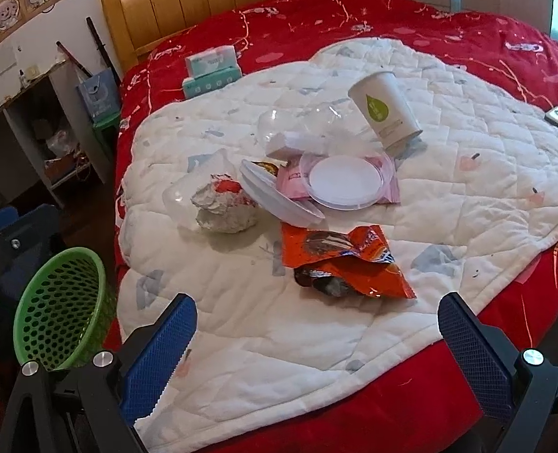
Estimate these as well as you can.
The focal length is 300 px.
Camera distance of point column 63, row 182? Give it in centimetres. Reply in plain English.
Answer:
It's roughly 149.9 centimeters from the lens.
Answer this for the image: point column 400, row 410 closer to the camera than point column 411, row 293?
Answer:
yep
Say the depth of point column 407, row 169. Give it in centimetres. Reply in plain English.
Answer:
30.7 centimeters from the camera.
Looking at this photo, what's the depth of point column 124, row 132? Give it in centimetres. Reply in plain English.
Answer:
85.5 centimeters from the camera.
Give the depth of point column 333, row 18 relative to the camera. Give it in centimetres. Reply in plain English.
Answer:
Around 124.0 centimeters.
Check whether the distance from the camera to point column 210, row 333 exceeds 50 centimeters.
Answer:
nope
